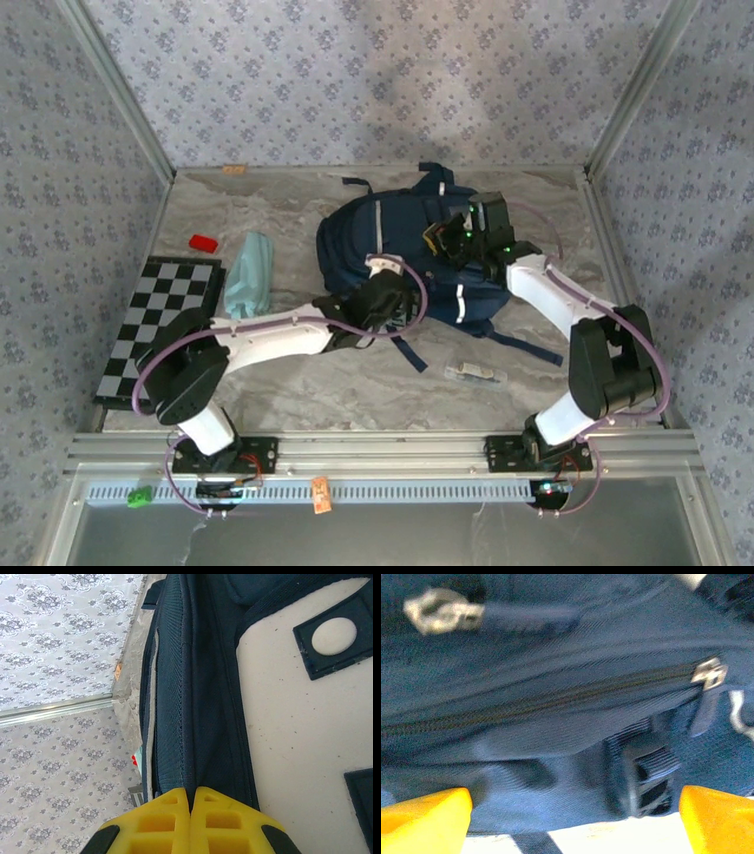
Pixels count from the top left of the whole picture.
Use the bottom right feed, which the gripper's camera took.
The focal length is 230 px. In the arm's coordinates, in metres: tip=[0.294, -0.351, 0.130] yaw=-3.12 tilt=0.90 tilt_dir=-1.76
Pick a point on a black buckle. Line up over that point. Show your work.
Black buckle: at (649, 778)
Spot straight below the gripper: (562, 803)
Offset right in the image ≈ 0.035 m
Offset up in the image ≈ 0.009 m
Image right, in the arm's axes = (cos(yaw), sin(yaw)) = (cos(-3.12), sin(-3.12)) = (-1.000, -0.022)
Image up, in the arm's axes = (-sin(yaw), cos(yaw)) = (0.022, -1.000)
Move = offset right · image right + offset up · image up = 0.035 · (-1.000, -0.022) + 0.009 · (0.022, -1.000) = (-0.035, -0.010) m
Goal = tip + move = (0.294, -0.351) + (-0.035, -0.010) = (0.259, -0.361) m
Distance to move = √((-0.035)² + (-0.010)²) = 0.036 m
Lined up before the move (within 0.02 m)? 0.036 ≥ 0.02, so no
